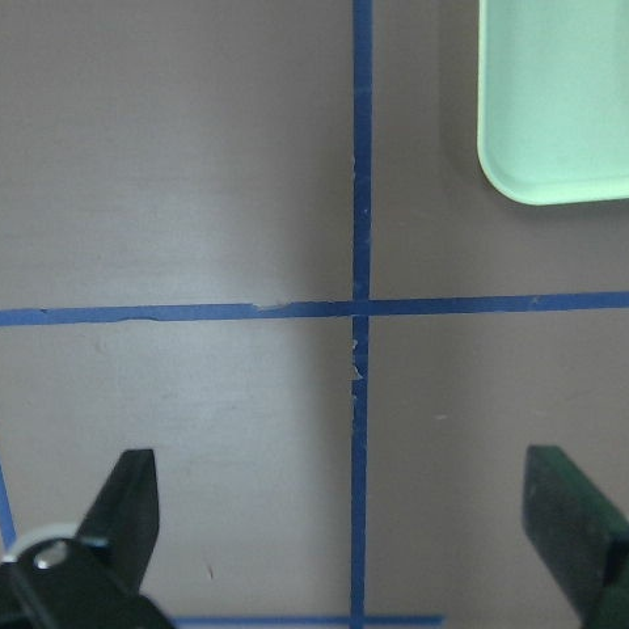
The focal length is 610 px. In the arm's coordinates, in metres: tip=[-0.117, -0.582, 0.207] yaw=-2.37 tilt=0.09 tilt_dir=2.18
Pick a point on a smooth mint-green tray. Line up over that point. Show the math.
Smooth mint-green tray: at (591, 84)
Spot straight below the gripper: (327, 275)
Gap right in the image: about 0.137 m
Gap up in the image: about 0.100 m
Image right, in the arm's axes = (cos(yaw), sin(yaw)) = (cos(-2.37), sin(-2.37)) = (-0.717, -0.697)
Image up, in the arm's axes = (-sin(yaw), cos(yaw)) = (0.697, -0.717)
Move = gap right * image right + gap up * image up = 0.137 * (-0.717, -0.697) + 0.100 * (0.697, -0.717) = (-0.029, -0.167) m
Target = tip + move = (-0.117, -0.582) + (-0.029, -0.167) = (-0.146, -0.749) m
Length of the move = sqrt((-0.029)^2 + (-0.167)^2) = 0.169 m
Lined up to begin with (within 0.02 m)? 0.169 >= 0.02, so no
